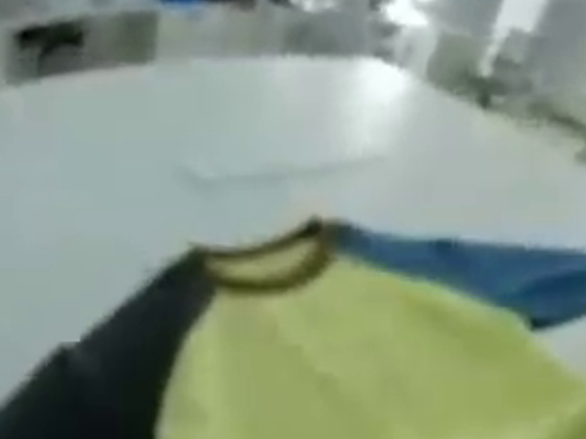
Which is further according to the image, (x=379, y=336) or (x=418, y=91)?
(x=418, y=91)

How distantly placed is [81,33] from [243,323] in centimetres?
469.0

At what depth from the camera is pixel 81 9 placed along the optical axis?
1897mm

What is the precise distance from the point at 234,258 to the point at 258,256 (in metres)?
0.021

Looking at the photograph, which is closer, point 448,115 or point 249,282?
point 249,282

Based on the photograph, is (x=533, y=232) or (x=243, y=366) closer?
(x=243, y=366)

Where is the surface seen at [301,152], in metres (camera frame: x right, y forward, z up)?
(0.010, 0.619, 0.090)

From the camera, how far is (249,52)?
7.927ft

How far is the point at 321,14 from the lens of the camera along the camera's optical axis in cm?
240.2

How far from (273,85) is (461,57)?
3.187 metres

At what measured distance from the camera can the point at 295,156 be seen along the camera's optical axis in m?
0.600

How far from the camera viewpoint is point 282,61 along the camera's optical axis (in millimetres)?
1076

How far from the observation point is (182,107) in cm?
72.4

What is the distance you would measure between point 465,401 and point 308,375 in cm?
11.0

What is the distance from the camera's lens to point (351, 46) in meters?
2.268

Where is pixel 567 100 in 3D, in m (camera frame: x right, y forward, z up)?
(2.540, 3.782, 1.256)

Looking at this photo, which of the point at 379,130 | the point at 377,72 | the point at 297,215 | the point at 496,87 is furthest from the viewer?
the point at 496,87

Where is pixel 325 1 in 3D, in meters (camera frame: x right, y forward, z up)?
(0.114, 2.358, 1.211)

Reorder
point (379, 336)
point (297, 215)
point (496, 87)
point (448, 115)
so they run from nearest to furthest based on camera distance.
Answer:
point (379, 336)
point (297, 215)
point (448, 115)
point (496, 87)

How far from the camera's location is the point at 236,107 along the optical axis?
745 mm

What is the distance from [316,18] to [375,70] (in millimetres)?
1508

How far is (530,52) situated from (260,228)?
3982 mm

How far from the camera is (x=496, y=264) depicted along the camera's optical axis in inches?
17.21
